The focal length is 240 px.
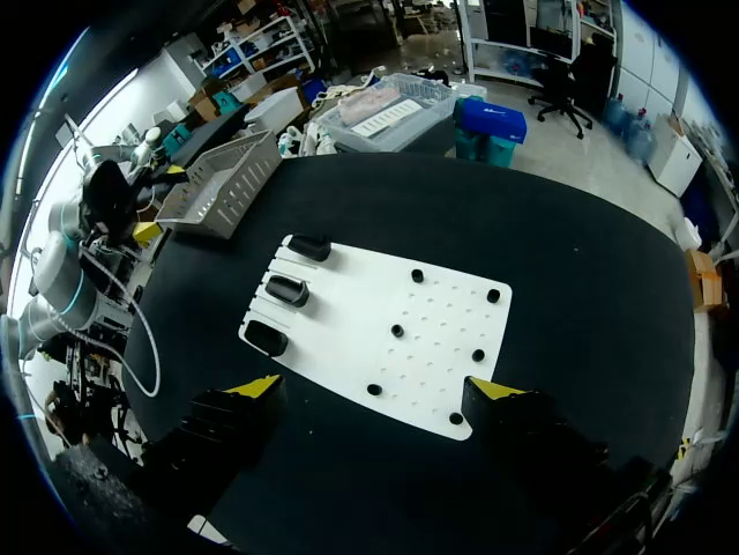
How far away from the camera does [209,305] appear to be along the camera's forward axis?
335 mm

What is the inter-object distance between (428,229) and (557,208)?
18.8 centimetres

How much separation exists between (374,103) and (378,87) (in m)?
0.07

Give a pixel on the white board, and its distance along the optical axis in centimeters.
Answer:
(346, 302), 26.2 centimeters

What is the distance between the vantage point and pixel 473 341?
212mm

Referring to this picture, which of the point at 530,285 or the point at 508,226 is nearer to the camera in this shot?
the point at 530,285

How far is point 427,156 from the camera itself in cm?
33.7

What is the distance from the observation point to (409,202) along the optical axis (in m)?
0.31

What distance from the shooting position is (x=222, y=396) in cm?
8.0

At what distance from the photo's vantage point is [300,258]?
11.99 inches

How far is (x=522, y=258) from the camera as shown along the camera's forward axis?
0.778ft

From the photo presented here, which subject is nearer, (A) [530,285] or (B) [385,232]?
(A) [530,285]

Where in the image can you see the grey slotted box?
(221,184)

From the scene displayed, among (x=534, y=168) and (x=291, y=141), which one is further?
(x=534, y=168)

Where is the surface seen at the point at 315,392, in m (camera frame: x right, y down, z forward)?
(-0.063, 0.109, 0.239)

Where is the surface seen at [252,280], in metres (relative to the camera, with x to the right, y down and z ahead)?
(-0.180, -0.015, 0.326)

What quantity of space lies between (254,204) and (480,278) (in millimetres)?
411

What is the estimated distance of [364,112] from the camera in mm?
657

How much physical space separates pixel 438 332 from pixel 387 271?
0.284 ft
